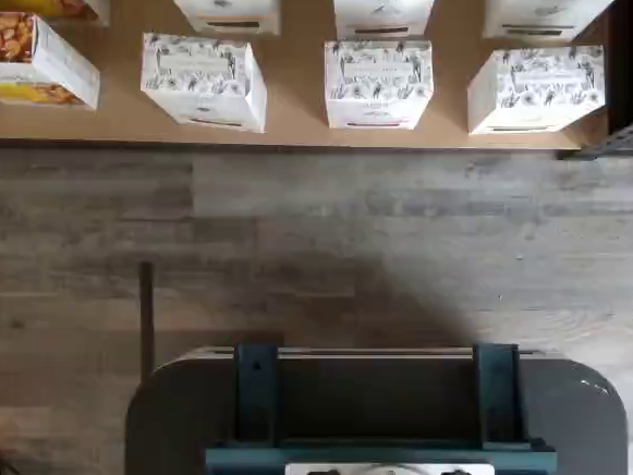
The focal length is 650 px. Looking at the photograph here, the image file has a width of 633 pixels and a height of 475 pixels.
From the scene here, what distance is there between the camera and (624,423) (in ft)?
2.099

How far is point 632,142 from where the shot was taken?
0.846 meters

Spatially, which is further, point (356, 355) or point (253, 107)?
point (253, 107)

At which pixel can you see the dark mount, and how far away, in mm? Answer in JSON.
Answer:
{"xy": [380, 455], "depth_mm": 572}

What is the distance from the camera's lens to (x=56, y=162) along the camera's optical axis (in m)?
1.028

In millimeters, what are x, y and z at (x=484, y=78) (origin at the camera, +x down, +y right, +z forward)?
(-195, 207, 816)

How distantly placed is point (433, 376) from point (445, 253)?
367mm

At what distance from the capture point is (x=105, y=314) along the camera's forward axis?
1.014m

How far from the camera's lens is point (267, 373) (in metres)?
0.633

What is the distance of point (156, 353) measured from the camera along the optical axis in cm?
100.8

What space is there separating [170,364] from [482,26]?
632 millimetres

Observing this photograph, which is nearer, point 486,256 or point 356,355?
point 356,355

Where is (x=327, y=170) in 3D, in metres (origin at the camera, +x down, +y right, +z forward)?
(-0.102, 0.017, 1.006)

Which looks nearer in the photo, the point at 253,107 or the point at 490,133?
the point at 253,107

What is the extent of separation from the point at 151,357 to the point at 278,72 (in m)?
0.469

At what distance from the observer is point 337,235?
1.001 metres

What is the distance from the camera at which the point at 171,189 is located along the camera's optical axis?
1018 mm

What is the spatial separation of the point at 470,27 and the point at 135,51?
47.9 cm
